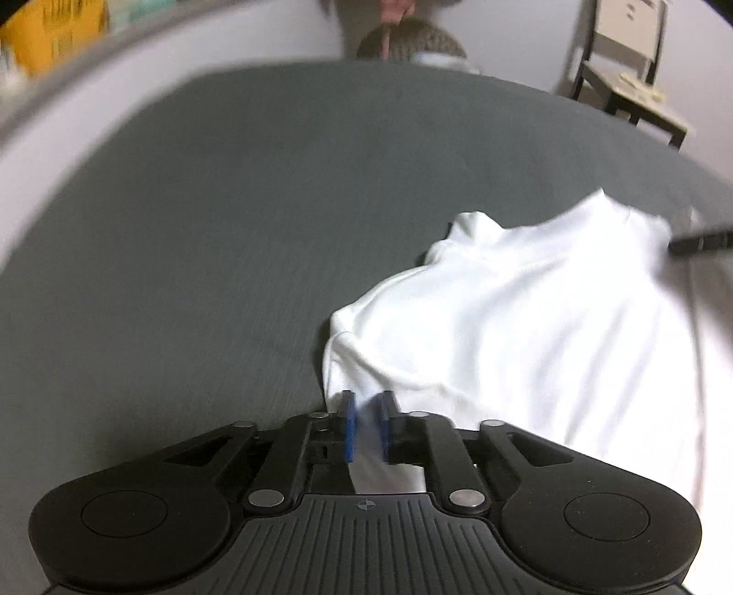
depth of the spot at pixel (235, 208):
20.2 centimetres
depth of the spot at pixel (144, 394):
14.3 centimetres
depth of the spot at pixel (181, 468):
6.6 centimetres
